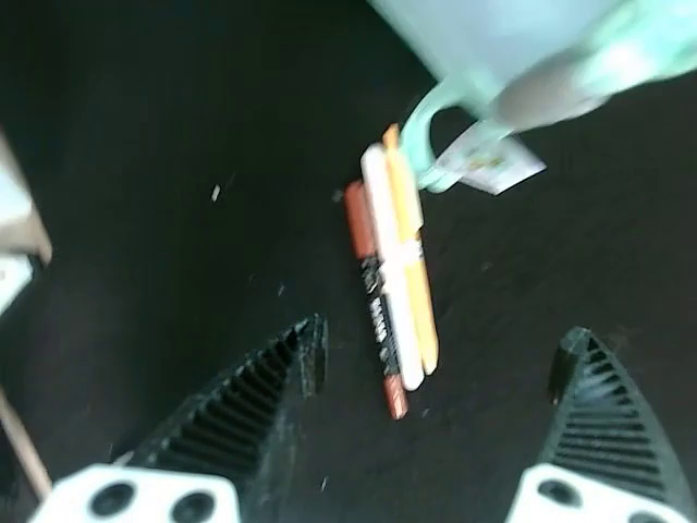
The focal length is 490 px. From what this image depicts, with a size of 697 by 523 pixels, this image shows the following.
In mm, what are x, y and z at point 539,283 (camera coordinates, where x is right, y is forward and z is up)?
(116, 321, -14)

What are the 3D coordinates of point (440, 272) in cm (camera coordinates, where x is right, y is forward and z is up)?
(4.9, 30.6, -0.7)

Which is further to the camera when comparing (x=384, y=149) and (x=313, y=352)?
(x=384, y=149)

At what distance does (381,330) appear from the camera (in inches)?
11.61

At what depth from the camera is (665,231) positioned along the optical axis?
1.118ft

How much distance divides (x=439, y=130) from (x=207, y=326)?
0.181 metres

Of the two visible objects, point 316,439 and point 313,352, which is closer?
point 313,352

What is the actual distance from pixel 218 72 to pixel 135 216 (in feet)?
0.301

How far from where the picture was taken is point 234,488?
7.9 cm

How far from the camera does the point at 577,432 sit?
89 millimetres

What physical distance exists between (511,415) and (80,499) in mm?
293

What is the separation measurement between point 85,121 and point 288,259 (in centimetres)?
12.9

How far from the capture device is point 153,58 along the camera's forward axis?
267mm

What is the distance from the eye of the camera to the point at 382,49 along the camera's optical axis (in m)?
0.294

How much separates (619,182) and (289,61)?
0.229 meters

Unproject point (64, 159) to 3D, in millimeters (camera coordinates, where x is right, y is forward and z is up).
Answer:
(-156, 260, 54)

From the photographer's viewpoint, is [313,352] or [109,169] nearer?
[313,352]

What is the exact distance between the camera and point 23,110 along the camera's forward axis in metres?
0.255

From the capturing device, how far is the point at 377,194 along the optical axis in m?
0.282

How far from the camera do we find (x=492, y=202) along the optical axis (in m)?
0.312

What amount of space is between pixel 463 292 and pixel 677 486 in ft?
0.772
